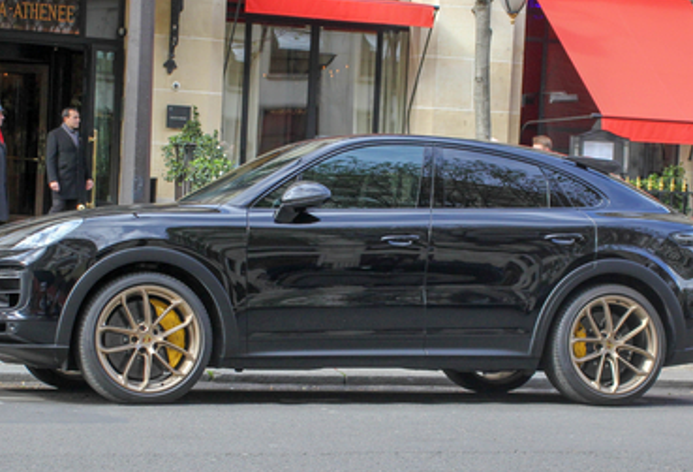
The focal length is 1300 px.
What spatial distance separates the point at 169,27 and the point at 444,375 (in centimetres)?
1016

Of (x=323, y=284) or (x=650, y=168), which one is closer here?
(x=323, y=284)

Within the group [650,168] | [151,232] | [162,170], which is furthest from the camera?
[650,168]

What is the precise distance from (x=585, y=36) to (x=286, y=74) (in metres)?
4.50

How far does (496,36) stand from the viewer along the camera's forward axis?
65.5ft

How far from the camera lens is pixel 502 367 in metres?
7.98

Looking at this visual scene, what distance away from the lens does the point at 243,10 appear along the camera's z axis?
18530mm

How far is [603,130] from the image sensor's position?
727 inches

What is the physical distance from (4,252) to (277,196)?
157 centimetres

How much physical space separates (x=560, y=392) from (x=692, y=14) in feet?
46.4

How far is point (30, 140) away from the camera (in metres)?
20.0

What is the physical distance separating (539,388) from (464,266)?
1.92 m

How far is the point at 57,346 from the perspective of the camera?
715 cm

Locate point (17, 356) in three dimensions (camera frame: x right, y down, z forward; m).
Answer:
(-1.82, 0.67, 7.20)

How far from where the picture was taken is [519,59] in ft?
66.8

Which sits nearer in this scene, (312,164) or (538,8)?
(312,164)

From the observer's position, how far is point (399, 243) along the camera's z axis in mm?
7699

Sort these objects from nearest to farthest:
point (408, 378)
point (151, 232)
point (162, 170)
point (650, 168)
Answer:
point (151, 232) < point (408, 378) < point (162, 170) < point (650, 168)

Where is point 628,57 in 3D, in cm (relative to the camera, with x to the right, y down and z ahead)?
(419, -265, 1947)

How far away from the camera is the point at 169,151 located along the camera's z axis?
1791cm

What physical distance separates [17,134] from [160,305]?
43.9ft

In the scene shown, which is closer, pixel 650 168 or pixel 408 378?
pixel 408 378

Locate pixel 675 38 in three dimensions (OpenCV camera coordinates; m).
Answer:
(5.10, -3.06, 20.31)
